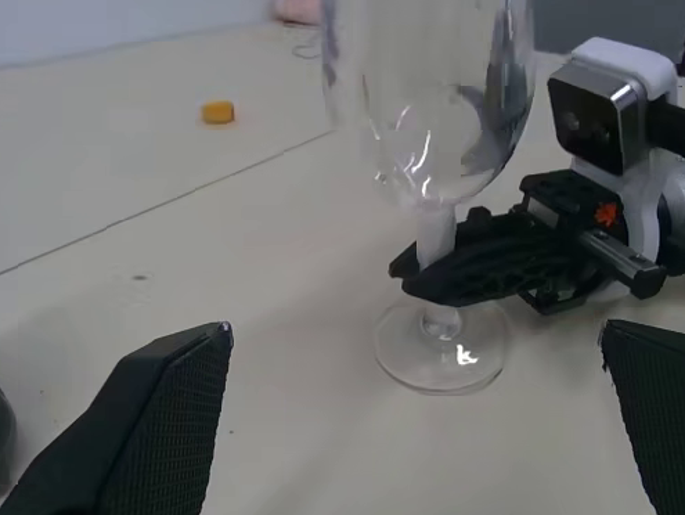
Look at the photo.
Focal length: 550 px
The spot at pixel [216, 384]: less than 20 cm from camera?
Yep

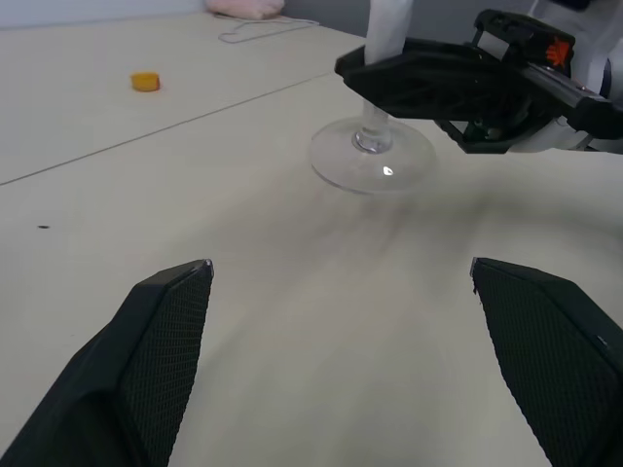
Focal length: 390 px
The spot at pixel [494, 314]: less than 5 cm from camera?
Nope

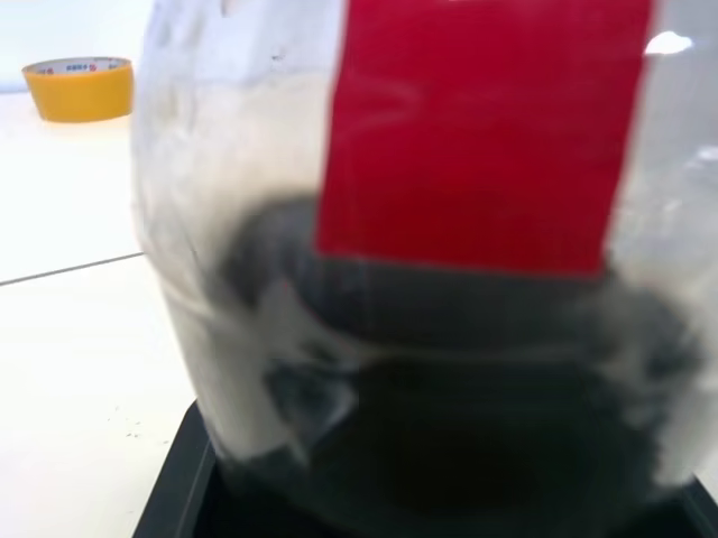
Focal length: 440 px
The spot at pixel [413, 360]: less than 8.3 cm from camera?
Nope

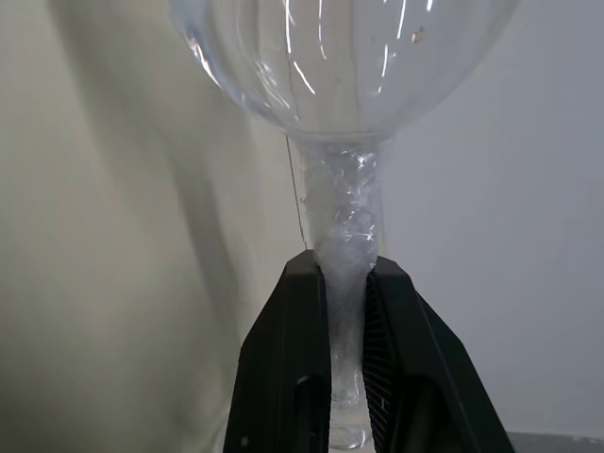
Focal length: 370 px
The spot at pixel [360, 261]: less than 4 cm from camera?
Nope

